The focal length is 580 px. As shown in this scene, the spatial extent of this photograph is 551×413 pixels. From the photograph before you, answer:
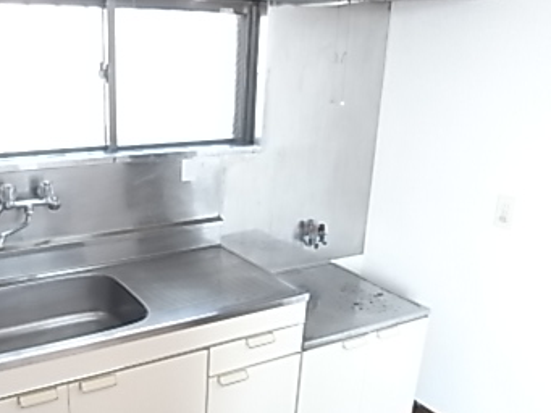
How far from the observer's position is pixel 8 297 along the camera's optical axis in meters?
1.85

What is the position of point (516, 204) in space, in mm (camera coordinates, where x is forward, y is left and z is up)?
(2321, -876, 3)

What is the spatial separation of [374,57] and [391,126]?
314mm

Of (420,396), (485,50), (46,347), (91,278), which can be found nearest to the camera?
(46,347)

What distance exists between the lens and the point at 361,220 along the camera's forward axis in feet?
9.49

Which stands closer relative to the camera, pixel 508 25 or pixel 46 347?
pixel 46 347

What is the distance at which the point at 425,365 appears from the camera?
8.99 feet

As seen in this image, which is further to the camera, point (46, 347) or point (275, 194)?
point (275, 194)

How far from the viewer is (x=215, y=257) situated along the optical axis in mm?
2248

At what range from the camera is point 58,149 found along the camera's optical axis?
197cm

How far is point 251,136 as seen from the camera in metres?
2.41

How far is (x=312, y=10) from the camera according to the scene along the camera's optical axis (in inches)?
95.5

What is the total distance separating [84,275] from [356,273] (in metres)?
1.40

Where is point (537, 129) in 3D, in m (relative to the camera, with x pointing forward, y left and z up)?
(2.23, -0.90, 0.26)

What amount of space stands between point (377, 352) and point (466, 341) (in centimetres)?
49

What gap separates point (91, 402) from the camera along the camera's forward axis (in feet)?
5.12

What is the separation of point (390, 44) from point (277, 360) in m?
1.50

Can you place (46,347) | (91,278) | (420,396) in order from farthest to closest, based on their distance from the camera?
(420,396) > (91,278) > (46,347)

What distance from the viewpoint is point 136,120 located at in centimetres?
214

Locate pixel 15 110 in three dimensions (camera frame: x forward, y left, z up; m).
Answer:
(1.87, 0.87, 0.32)

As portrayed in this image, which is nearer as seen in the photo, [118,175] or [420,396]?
[118,175]

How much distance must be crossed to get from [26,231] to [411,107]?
1.68 meters

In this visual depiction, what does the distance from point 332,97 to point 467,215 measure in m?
0.74
